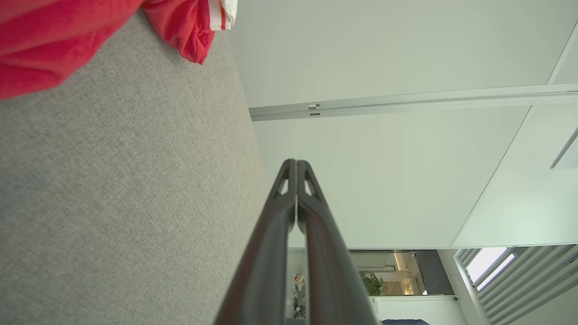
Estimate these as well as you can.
**Question:** What's the camera's distance to the spot at (490, 104) (cm)? Return JSON.
**Answer:** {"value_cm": 68.2}

**Question:** What's the camera's distance to the spot at (66, 220) (cm)? Return JSON.
**Answer:** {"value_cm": 10.5}

**Question:** What's the camera's distance to the spot at (482, 167) (cm)? Return JSON.
**Answer:** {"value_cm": 85.1}

**Question:** What's the camera's distance to the spot at (460, 280) (cm)? Return JSON.
**Answer:** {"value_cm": 301.2}

**Question:** What's the camera's distance to the spot at (398, 80) (cm)? Return JSON.
**Answer:** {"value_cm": 66.1}

**Question:** What's the camera's distance to the spot at (384, 62) (cm)? Return JSON.
**Answer:** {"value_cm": 63.0}

